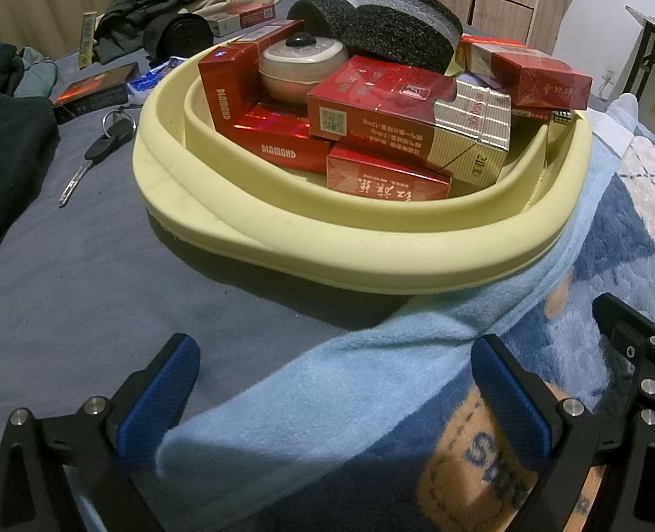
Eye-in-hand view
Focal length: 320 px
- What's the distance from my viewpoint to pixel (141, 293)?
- Roughly 12.0 cm
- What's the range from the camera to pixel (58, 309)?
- Roughly 11.3 cm
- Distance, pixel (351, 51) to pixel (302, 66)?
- Roughly 3.5 cm
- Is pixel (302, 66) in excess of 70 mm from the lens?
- Yes
